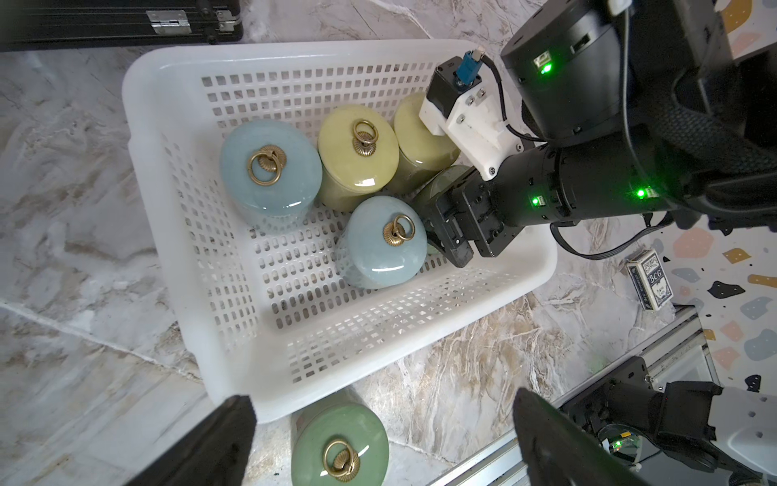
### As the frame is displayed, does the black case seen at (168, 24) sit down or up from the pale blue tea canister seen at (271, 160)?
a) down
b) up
b) up

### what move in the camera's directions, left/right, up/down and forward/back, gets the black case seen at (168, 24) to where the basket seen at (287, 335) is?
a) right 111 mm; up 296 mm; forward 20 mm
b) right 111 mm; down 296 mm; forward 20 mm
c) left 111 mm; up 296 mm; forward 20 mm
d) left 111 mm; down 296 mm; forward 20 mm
b) right 111 mm; down 296 mm; forward 20 mm

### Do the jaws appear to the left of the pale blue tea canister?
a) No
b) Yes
a) No

